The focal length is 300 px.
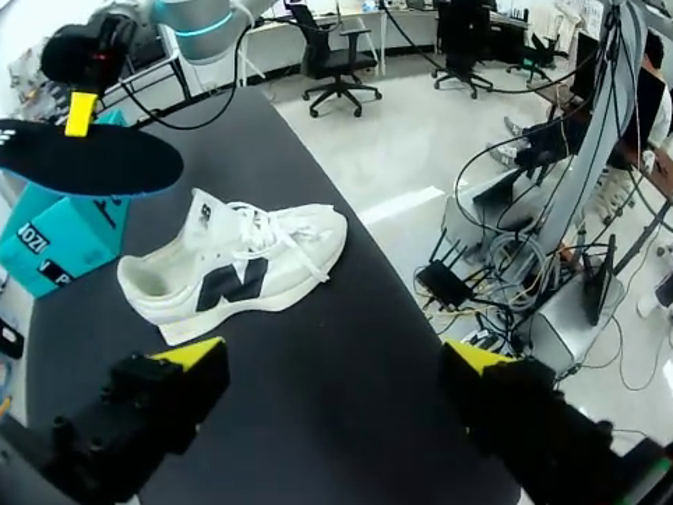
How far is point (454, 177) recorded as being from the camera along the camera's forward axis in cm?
161.2

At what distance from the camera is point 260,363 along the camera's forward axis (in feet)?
1.023

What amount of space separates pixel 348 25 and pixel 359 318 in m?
3.050

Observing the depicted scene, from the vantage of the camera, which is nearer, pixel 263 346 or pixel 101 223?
pixel 263 346

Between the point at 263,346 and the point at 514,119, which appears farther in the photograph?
the point at 514,119

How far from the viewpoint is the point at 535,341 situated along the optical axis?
765 millimetres

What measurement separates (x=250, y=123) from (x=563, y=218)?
0.934 metres

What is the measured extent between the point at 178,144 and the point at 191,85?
268.1 cm

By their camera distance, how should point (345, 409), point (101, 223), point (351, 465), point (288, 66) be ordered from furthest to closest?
1. point (288, 66)
2. point (101, 223)
3. point (345, 409)
4. point (351, 465)

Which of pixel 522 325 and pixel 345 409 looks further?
pixel 522 325

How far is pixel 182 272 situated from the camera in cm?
31.2

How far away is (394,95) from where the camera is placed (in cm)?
233.3

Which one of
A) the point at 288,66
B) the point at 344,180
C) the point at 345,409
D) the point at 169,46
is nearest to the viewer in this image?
the point at 345,409

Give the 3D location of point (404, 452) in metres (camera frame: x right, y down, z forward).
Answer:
(0.069, 0.201, 0.240)

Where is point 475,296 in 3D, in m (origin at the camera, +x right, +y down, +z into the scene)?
(0.511, 0.164, 0.993)

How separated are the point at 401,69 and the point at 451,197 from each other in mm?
2589

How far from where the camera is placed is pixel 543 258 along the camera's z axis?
81.7 cm

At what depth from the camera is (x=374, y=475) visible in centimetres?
22.8

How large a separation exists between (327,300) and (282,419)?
0.151 meters

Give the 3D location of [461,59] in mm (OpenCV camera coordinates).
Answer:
(1133, -1706, 2035)

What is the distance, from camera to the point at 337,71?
6.180 feet

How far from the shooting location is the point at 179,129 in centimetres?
69.0

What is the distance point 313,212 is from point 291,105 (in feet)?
7.849
